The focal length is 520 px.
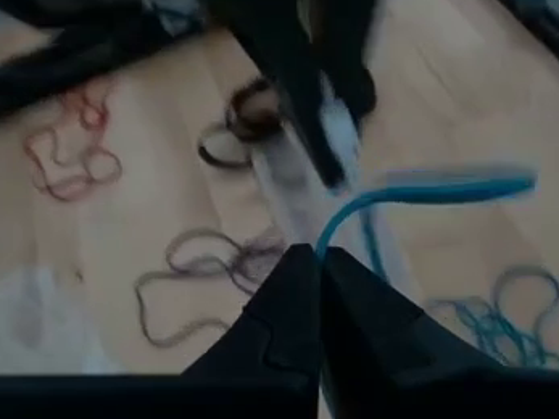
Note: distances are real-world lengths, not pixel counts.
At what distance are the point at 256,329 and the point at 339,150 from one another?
107 millimetres

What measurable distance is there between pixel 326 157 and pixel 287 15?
4.6 cm

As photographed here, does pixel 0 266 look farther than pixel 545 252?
Yes

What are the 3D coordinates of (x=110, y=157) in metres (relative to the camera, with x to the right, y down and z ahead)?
(-0.173, -0.054, 0.525)

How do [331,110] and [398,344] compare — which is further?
[331,110]

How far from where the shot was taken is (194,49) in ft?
1.906

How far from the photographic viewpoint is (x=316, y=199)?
457 millimetres

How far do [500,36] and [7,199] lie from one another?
52.1 centimetres

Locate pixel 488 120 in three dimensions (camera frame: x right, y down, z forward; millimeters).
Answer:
(185, -79, 464)

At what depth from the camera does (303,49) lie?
0.161 meters

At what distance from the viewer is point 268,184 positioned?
1.550 feet

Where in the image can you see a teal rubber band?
(427, 192)

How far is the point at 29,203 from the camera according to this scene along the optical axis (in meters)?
0.515

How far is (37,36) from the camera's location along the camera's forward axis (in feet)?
2.083

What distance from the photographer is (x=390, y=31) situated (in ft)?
1.773

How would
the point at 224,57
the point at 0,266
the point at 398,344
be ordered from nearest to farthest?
the point at 398,344, the point at 0,266, the point at 224,57

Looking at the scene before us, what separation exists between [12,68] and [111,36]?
0.396ft

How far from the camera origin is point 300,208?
1.496 ft
